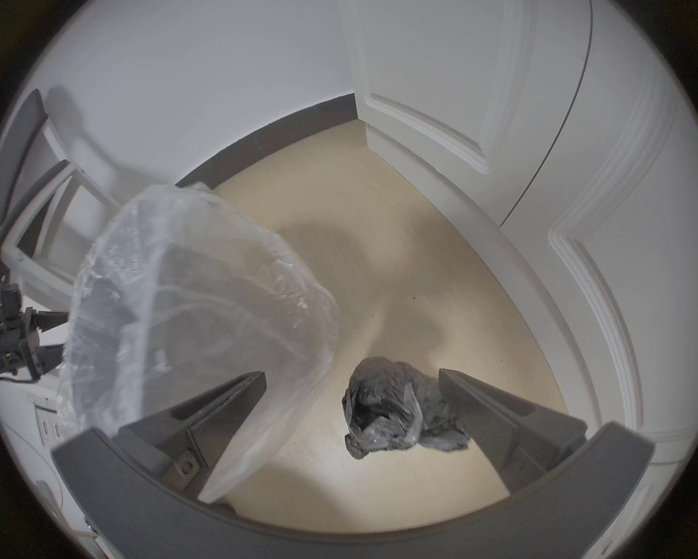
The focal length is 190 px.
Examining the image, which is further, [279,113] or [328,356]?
[279,113]

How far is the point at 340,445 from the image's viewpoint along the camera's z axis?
20.9 cm

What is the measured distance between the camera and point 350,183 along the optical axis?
0.40 metres

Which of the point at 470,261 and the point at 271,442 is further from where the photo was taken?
the point at 470,261

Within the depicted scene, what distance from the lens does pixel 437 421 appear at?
9.6cm

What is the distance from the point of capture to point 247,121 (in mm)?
398

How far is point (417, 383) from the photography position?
4.65 inches

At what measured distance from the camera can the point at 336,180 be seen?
1.342 feet

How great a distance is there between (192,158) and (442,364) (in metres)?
0.78

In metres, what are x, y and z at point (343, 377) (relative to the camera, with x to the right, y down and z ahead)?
(-0.008, 0.139, 0.252)

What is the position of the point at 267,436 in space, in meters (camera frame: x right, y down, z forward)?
(-0.124, 0.238, 0.222)

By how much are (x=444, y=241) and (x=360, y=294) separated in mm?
175

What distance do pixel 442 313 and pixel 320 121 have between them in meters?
0.65

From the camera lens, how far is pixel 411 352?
25.0 cm

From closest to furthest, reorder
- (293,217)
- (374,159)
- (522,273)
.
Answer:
(522,273) < (293,217) < (374,159)

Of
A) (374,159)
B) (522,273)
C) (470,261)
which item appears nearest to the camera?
(522,273)

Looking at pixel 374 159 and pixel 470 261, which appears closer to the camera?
pixel 470 261

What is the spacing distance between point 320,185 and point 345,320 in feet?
1.04

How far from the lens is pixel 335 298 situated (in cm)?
30.0

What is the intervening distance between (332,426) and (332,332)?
13.7 centimetres

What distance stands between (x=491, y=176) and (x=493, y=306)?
191 mm

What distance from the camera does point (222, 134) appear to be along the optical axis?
39.3 centimetres

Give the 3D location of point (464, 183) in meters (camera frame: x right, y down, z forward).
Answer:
(0.162, -0.134, 0.221)
